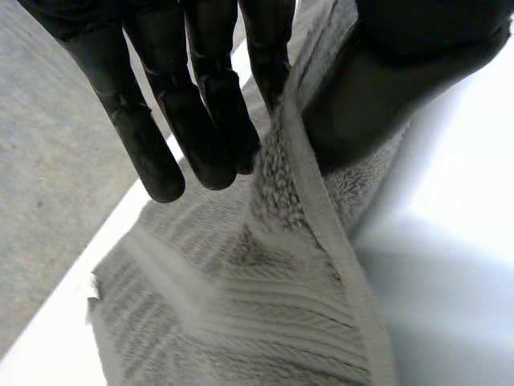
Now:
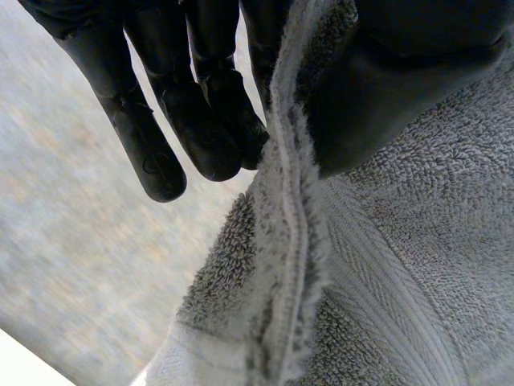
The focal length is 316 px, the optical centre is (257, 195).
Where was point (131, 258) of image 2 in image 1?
out of view
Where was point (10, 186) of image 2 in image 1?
out of view
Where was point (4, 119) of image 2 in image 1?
out of view
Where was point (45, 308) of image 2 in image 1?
out of view
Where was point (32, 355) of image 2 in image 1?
out of view
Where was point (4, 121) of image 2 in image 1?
out of view
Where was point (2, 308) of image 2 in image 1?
out of view
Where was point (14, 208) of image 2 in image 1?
out of view
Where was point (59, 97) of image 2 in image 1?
out of view
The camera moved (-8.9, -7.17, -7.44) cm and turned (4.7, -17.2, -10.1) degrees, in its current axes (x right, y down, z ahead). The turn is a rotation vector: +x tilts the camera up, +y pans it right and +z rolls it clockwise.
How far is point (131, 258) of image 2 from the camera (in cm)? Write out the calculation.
Same point in image 1: out of view, so can't triangulate
Estimated depth ~ 60.6 cm
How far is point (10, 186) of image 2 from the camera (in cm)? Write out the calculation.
Same point in image 1: out of view, so can't triangulate
Estimated depth ~ 53.2 cm
